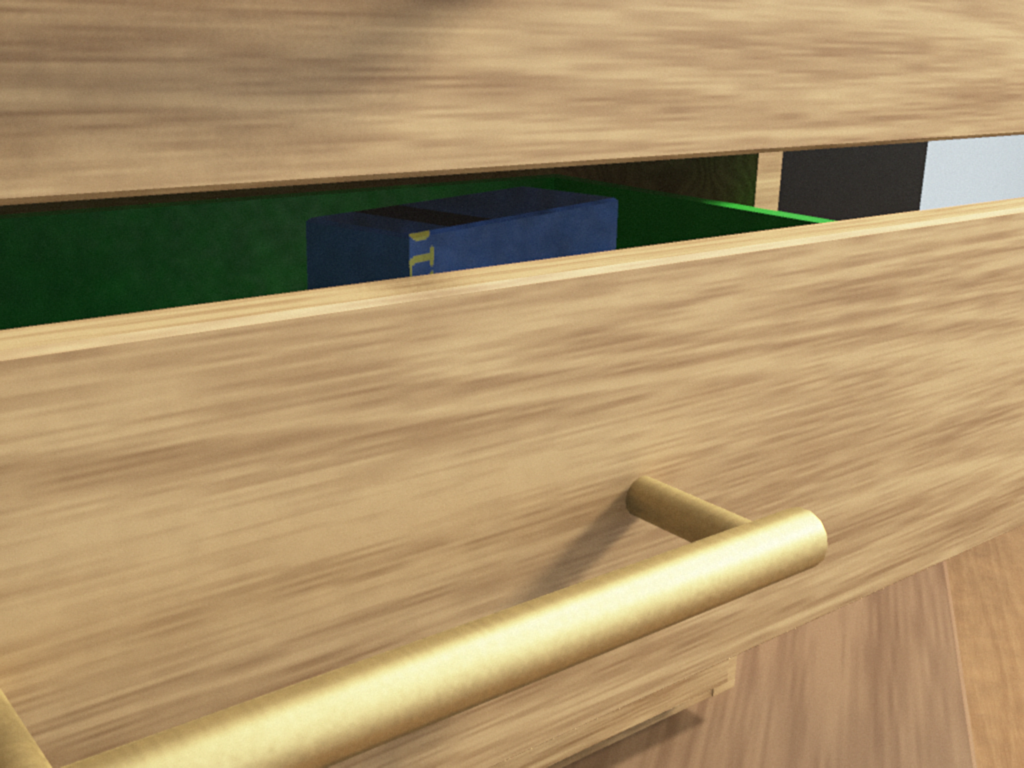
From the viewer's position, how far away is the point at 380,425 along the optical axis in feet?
0.582

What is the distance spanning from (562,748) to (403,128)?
0.873 feet

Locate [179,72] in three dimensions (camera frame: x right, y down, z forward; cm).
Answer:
(-4.5, -4.3, 15.8)

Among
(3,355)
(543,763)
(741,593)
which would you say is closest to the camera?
(3,355)

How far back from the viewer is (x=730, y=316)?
223 millimetres

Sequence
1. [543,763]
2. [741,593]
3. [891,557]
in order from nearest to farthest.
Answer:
[741,593]
[891,557]
[543,763]

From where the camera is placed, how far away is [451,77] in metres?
0.186

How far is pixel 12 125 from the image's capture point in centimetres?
14.7

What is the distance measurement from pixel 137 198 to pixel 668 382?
1.059ft

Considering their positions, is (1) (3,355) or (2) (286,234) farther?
(2) (286,234)

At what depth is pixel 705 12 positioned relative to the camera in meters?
0.217

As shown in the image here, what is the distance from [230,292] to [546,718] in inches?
8.39

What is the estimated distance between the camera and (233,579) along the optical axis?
0.550ft

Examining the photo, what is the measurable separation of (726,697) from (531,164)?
1.030 ft

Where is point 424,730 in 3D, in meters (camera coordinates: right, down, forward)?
(-0.015, 0.060, 0.199)

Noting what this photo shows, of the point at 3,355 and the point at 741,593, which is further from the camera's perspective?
the point at 741,593

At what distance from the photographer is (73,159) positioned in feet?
0.500

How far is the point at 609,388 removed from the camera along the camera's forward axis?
0.678ft

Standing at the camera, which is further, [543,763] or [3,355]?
[543,763]

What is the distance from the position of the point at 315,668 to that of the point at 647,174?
0.975 ft

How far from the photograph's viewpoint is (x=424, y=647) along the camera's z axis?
0.503 ft

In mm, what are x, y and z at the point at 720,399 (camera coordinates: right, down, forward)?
(41, 3, 227)

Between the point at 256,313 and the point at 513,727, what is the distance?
9.6 centimetres
